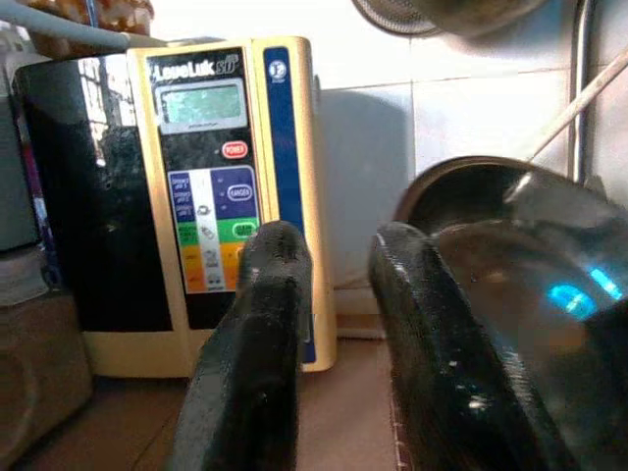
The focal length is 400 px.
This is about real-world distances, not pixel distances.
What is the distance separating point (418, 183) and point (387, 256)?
10.8 centimetres

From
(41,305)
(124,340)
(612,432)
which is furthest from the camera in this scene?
(124,340)

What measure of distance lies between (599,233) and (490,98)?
0.309 m

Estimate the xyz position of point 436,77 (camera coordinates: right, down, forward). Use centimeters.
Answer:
(13.8, -18.5, 45.9)

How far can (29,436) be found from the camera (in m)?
0.285

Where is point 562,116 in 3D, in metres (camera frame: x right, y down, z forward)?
(0.240, -0.117, 0.386)

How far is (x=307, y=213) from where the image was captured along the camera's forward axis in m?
0.322

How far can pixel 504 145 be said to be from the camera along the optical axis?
46.2 cm

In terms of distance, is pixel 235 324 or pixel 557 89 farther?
pixel 557 89

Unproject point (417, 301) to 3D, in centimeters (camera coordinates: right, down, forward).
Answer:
(1.7, 1.1, 6.9)

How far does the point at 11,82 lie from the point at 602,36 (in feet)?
1.862

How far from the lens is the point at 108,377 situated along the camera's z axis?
1.191 ft

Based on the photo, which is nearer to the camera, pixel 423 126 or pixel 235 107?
pixel 235 107

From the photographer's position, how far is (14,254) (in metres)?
0.302

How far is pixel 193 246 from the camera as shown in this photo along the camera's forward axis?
0.328 meters

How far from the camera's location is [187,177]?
318mm

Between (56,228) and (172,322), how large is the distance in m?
0.127

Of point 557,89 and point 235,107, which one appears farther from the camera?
point 557,89

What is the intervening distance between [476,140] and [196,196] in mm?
328

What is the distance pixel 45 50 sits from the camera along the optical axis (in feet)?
1.161

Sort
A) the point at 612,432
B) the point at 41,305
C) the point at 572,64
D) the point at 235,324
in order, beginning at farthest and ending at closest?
the point at 572,64, the point at 41,305, the point at 612,432, the point at 235,324

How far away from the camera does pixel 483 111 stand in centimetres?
45.9

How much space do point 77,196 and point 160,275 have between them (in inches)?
3.75
